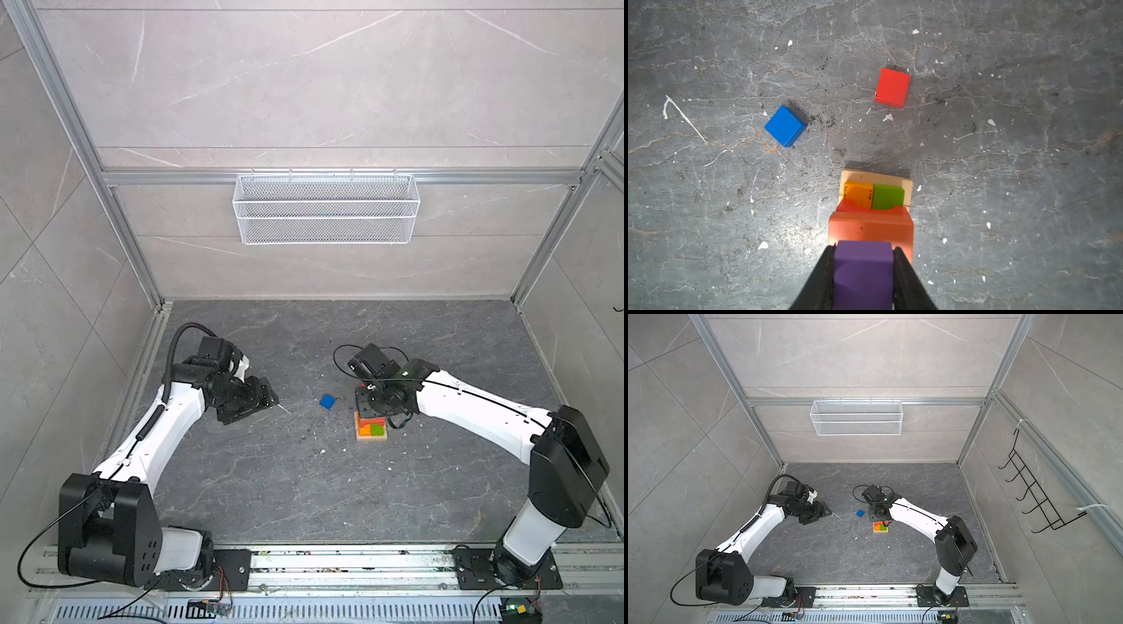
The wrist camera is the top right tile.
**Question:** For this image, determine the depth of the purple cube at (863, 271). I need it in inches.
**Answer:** The depth is 3 inches.

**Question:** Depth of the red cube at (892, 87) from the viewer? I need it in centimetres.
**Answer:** 17 centimetres or so.

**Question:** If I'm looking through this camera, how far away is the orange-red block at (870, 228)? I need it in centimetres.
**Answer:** 12 centimetres from the camera.

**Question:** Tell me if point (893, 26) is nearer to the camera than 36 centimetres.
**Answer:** Yes

